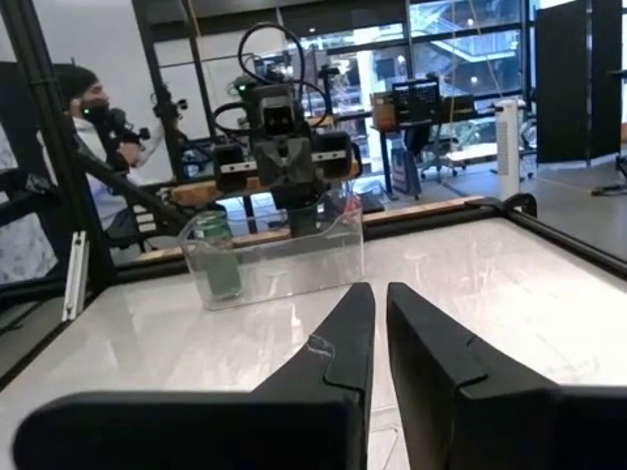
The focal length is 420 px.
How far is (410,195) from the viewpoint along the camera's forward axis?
156.50 inches

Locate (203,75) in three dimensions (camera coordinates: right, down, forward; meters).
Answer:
(-0.892, -1.305, 3.544)

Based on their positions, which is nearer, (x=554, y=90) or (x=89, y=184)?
(x=89, y=184)

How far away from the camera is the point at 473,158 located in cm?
422.2

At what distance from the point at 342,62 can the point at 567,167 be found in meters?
2.584

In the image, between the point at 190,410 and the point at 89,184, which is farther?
the point at 89,184

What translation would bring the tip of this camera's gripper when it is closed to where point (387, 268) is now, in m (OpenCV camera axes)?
(0.093, 0.032, 0.531)

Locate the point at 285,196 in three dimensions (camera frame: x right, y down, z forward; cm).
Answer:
(-4.4, -6.3, 70.7)

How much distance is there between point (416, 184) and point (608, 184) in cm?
167.9

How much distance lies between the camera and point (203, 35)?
367.7 centimetres

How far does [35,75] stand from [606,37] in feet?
13.941

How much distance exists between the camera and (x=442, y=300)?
513mm

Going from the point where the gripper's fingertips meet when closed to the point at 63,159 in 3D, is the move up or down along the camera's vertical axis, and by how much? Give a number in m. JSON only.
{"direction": "up", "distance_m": 0.136}

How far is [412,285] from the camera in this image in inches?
22.31

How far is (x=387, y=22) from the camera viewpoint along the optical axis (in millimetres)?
3813

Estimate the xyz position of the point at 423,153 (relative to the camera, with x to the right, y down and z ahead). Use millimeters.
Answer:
(1091, -804, 4128)

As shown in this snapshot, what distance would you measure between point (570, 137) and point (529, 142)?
0.375 meters

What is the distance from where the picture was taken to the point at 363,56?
3868mm

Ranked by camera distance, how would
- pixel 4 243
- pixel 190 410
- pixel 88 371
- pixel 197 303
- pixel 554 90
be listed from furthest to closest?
pixel 554 90 > pixel 4 243 > pixel 197 303 > pixel 88 371 > pixel 190 410

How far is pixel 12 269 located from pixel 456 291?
2.797 m

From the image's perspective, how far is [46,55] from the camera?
680 millimetres

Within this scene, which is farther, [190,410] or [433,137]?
[433,137]

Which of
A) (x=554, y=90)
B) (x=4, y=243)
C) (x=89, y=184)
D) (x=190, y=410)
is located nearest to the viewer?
(x=190, y=410)

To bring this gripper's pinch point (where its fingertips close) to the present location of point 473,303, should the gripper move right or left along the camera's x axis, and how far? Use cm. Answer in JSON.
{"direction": "right", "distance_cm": 17.1}

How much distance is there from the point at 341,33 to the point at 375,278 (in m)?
3.717

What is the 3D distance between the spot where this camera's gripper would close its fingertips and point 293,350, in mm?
376

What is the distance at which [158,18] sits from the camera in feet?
11.749
